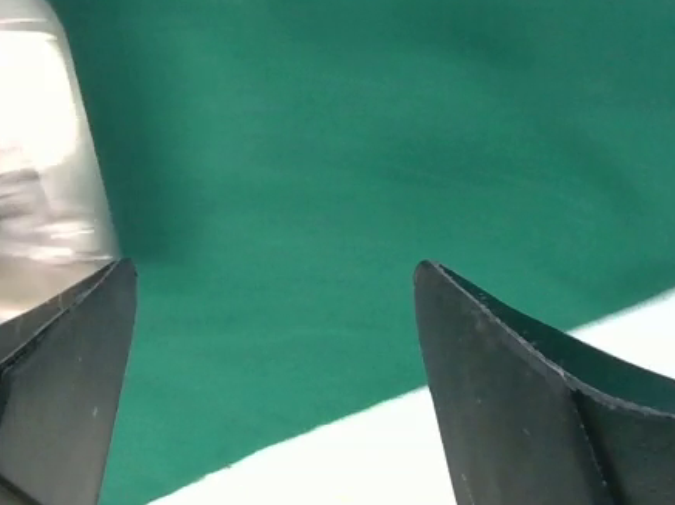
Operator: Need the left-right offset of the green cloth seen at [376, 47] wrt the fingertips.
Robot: Estimate: 34 millimeters to the right.
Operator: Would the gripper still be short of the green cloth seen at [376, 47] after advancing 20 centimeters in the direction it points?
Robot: No
